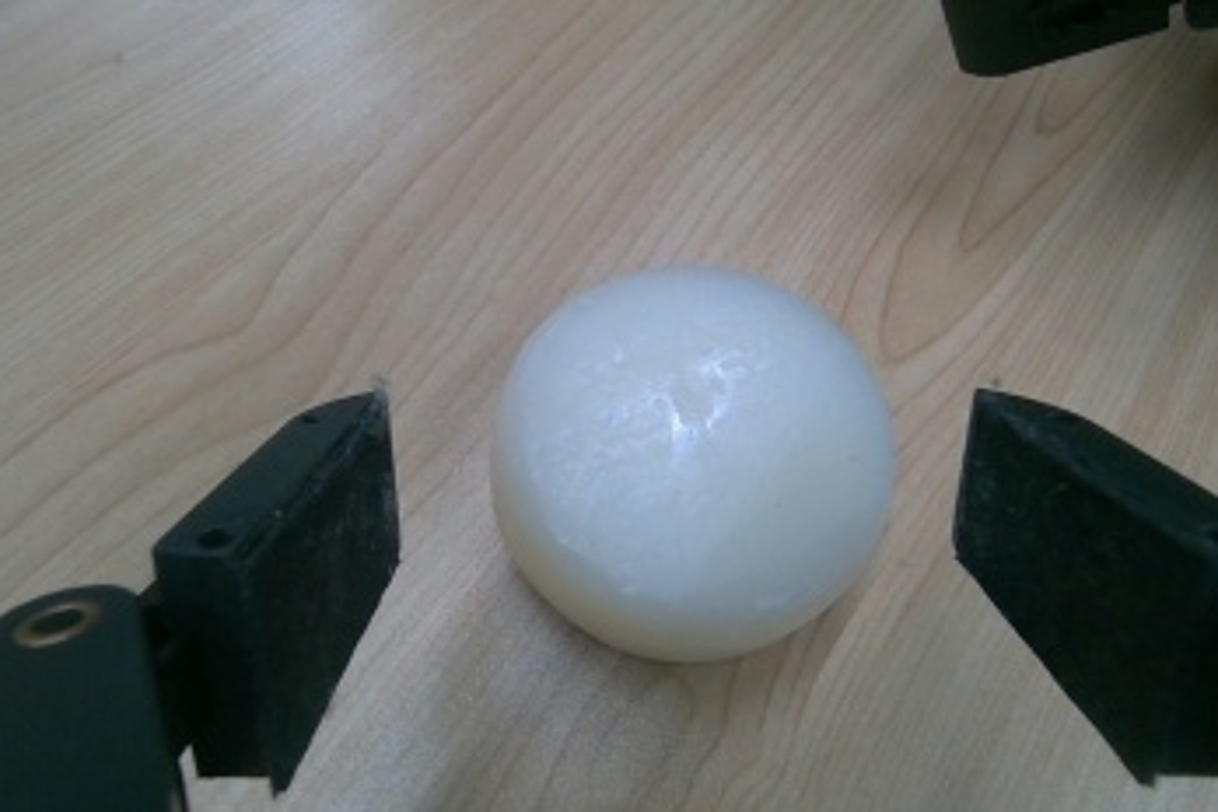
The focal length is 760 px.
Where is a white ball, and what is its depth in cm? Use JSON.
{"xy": [694, 460], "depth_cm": 11.2}
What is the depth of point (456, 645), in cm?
13.6
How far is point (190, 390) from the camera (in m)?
0.159
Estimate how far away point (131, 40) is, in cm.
21.0
